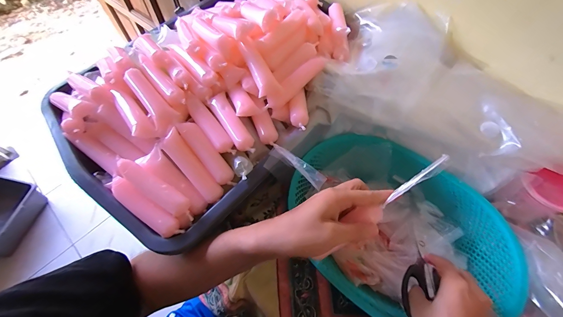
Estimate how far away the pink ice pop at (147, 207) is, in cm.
33.9
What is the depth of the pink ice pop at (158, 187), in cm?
34.4
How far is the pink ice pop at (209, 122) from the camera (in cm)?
38.4
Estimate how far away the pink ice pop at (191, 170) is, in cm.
37.5
